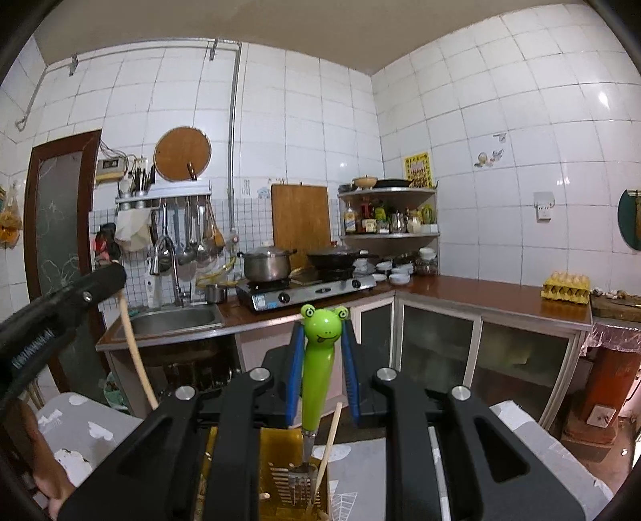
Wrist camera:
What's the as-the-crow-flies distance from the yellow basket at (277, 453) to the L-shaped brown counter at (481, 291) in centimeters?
135.0 cm
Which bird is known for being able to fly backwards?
the hummingbird
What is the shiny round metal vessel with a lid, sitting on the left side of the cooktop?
pot
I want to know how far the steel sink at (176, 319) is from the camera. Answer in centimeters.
99.7 cm
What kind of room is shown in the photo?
a kitchen
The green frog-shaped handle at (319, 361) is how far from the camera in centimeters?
11.3 cm
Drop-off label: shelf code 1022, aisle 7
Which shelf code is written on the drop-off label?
1022
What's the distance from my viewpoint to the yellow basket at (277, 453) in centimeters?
18.9 cm
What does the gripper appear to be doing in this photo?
picking up or placing a utensil
